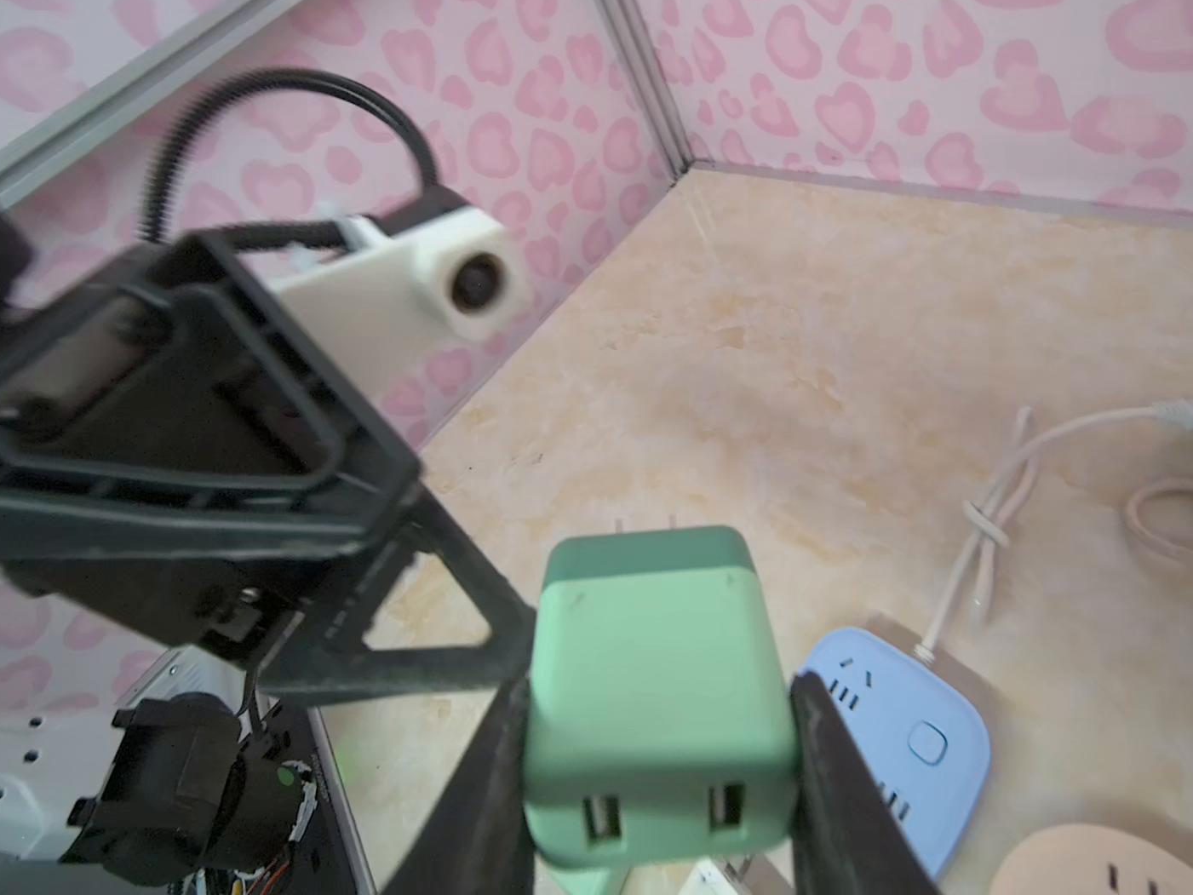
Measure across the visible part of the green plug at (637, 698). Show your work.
Real size: about 3.9 cm
Edge pixels: (530, 707), (786, 687)
Size in the image = sqrt((786 - 530)^2 + (707 - 687)^2) = 257 px
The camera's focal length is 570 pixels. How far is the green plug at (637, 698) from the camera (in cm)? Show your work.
Depth = focal length * real size / size in the image = 570 * 3.9 / 257 = 8.6 cm
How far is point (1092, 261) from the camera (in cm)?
45.0
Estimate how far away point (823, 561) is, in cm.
39.6
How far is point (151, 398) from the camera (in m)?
0.119
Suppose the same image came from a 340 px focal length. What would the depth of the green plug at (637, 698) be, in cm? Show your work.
Depth = focal length * real size / size in the image = 340 * 3.9 / 257 = 5.2 cm
